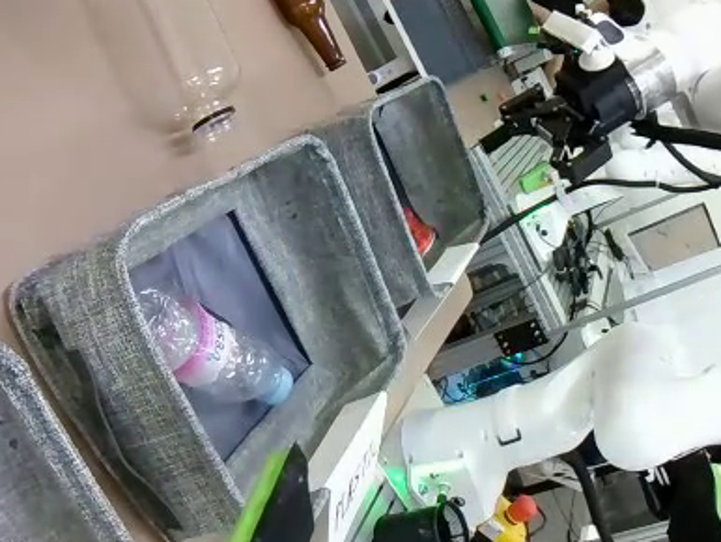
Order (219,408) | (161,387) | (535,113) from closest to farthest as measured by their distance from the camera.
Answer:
(161,387), (219,408), (535,113)

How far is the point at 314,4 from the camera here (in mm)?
825

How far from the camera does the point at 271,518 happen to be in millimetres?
125

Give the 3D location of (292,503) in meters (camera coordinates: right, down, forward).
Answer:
(-0.015, 0.049, 0.137)

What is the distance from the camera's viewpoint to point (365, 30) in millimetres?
3213

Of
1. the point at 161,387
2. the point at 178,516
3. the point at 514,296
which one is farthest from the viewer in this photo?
the point at 514,296

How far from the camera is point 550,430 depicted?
0.873 meters

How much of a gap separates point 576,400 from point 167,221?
60.1 centimetres

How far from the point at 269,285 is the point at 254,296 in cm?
2.1

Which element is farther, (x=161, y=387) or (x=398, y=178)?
(x=398, y=178)

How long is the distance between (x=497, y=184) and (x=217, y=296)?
1.508 m

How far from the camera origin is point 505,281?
80.20 inches

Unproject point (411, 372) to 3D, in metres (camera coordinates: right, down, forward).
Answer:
(0.061, 0.122, 0.805)

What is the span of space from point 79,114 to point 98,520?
0.330 metres

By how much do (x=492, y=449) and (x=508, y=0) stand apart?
67.82 inches

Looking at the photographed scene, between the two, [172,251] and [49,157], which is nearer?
[49,157]

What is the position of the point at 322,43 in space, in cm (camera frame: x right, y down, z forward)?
(-5.4, -29.2, 84.4)

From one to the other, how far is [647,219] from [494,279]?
3.149 feet

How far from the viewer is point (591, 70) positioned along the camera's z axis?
2.231 ft

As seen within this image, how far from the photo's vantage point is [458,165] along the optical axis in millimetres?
966

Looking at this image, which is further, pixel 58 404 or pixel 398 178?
pixel 398 178

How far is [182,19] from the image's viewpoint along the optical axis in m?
0.659

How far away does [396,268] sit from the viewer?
71.5 centimetres
